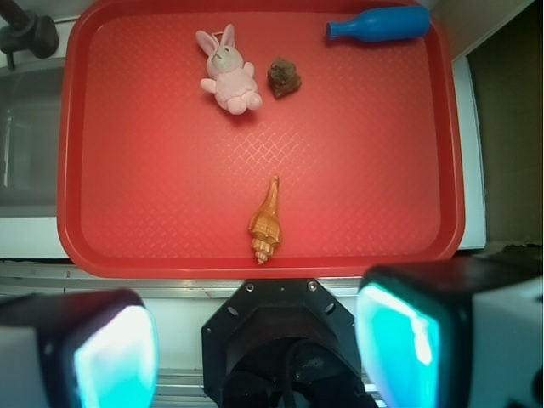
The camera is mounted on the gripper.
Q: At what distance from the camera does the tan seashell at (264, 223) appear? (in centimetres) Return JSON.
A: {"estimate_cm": 26.3}
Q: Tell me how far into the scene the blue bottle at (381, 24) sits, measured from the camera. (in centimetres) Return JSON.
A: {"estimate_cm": 27.6}
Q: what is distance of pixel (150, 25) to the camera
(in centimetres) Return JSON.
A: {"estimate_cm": 29.7}
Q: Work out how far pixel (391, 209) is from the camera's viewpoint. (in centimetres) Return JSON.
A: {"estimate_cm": 29.2}
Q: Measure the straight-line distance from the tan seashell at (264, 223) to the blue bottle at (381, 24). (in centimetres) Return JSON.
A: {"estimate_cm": 23.9}
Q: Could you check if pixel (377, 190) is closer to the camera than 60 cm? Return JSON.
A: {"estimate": true}
